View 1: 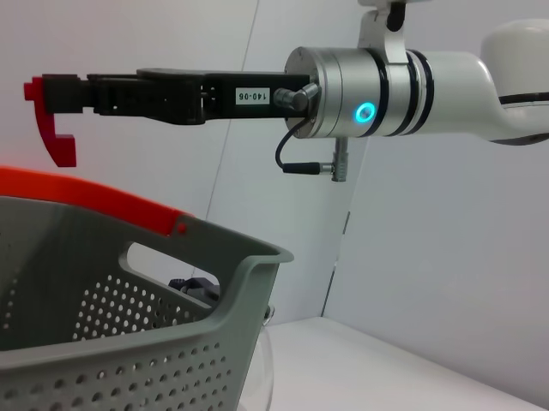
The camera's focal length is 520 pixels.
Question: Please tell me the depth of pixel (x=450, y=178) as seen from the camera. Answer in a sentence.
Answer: The distance between the lens and pixel (x=450, y=178) is 905 mm.

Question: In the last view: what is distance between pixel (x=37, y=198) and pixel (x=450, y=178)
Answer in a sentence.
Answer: Between pixel (x=37, y=198) and pixel (x=450, y=178), the distance is 685 mm.

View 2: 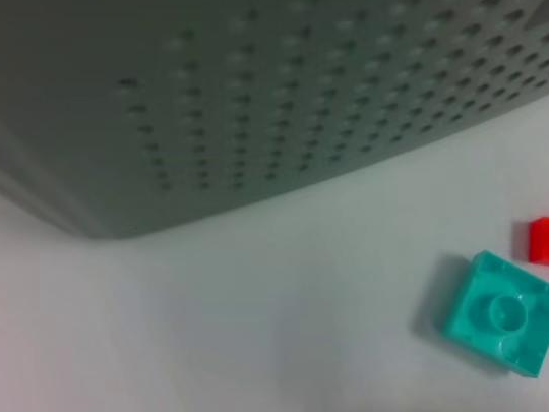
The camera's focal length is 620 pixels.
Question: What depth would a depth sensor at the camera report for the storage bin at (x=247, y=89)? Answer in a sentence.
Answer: The storage bin at (x=247, y=89) lies at roughly 121 mm from the camera.

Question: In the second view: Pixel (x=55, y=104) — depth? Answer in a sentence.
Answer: The distance from the camera to pixel (x=55, y=104) is 104 mm.

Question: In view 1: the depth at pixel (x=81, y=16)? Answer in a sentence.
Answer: Pixel (x=81, y=16) sits 462 mm from the camera.

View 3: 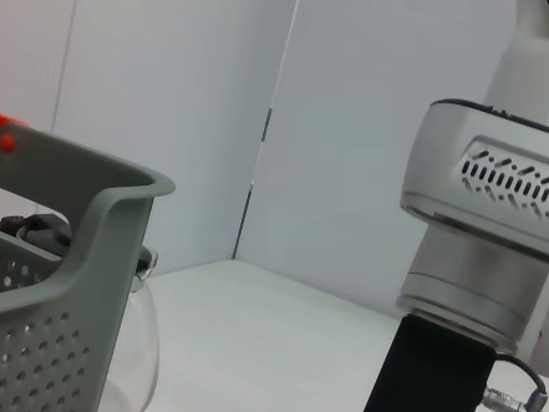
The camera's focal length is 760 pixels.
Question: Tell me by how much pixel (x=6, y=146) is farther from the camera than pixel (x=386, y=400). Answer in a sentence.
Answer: The depth gap between pixel (x=386, y=400) and the farther pixel (x=6, y=146) is 73 mm.

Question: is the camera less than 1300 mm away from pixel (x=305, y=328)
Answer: yes

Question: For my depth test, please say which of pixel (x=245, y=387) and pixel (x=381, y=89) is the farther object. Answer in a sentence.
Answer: Of pixel (x=245, y=387) and pixel (x=381, y=89), the more remote from the camera is pixel (x=381, y=89).

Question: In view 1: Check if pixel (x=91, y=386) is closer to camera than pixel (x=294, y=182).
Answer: yes

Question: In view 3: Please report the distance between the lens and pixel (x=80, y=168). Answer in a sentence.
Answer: The range from the camera to pixel (x=80, y=168) is 394 mm.

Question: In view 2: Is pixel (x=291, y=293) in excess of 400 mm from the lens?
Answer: no

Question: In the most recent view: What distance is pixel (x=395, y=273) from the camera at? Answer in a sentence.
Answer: Pixel (x=395, y=273) lies at roughly 946 mm from the camera.

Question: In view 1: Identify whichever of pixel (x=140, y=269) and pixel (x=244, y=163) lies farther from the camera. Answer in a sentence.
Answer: Between pixel (x=140, y=269) and pixel (x=244, y=163), the more distant from the lens is pixel (x=244, y=163).

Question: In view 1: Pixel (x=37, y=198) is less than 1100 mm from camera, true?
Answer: yes

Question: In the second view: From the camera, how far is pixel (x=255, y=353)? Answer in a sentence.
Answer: From where the picture was taken, pixel (x=255, y=353) is about 213 mm away.

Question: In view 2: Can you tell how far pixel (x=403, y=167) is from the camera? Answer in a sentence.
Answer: Pixel (x=403, y=167) has a depth from the camera of 235 mm.

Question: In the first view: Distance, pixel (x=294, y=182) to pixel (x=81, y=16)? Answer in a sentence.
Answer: As the crow flies, pixel (x=294, y=182) to pixel (x=81, y=16) is 422 mm.

